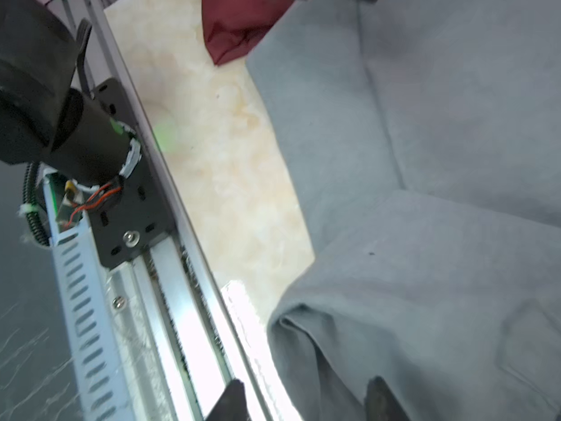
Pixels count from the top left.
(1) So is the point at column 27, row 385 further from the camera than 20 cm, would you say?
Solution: yes
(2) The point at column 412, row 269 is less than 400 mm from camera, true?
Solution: yes
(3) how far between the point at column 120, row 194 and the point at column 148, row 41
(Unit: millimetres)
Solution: About 194 mm, straight-line.
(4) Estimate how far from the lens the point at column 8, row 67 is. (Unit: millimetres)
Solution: Roughly 187 mm.
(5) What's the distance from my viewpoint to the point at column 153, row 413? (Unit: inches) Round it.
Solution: It's about 9 in away.
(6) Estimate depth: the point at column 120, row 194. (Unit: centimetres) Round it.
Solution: 29 cm from the camera.
